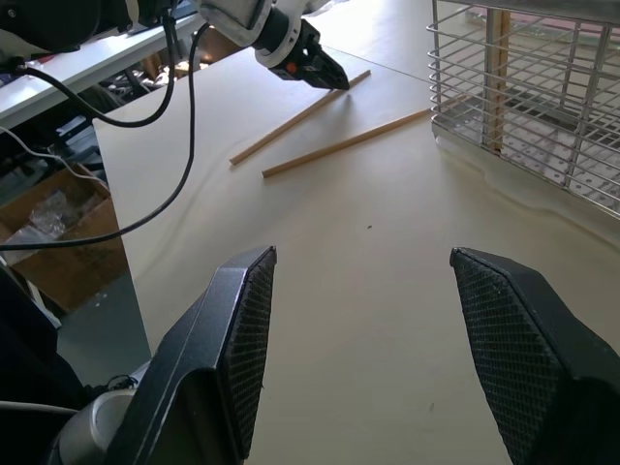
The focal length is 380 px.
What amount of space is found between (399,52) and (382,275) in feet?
1.315

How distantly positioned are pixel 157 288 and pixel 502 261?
1.006ft

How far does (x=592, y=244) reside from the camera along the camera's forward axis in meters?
0.247

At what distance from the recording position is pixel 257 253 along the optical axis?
0.297 feet

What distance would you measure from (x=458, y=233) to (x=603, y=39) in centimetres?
14.3

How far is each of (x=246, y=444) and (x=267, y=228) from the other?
285 mm

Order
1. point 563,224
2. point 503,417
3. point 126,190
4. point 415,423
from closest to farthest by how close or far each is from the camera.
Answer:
point 503,417
point 415,423
point 563,224
point 126,190

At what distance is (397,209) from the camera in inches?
12.61

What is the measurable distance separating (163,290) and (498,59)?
12.68 inches

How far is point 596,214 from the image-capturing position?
25.6 centimetres

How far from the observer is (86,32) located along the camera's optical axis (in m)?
0.267

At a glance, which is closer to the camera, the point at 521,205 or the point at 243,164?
the point at 521,205

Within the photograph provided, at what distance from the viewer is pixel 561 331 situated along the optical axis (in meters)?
0.063

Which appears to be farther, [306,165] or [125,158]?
[125,158]

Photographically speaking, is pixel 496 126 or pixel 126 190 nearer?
pixel 496 126

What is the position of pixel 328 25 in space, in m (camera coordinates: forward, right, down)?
(0.706, 0.044, -0.385)

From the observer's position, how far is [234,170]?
0.437m

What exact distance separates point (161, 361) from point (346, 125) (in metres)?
0.412

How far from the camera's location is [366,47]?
58.7cm

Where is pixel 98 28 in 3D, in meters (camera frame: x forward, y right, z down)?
(0.276, -0.151, -0.149)

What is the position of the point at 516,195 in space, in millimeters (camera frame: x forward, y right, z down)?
(293, 164, -29)

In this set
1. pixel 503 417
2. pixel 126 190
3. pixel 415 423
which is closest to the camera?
pixel 503 417

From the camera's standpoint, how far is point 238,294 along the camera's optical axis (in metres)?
0.072
